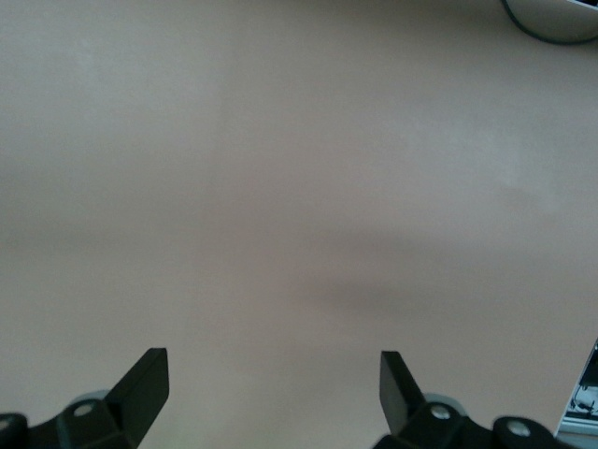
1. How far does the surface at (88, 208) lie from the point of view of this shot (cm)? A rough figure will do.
54cm.
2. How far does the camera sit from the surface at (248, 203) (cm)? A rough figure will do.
56cm.
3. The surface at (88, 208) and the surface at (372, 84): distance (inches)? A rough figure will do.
18in.
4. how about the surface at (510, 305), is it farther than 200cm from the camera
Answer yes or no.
No.
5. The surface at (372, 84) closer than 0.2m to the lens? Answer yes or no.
No.
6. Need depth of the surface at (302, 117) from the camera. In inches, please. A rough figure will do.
21in.
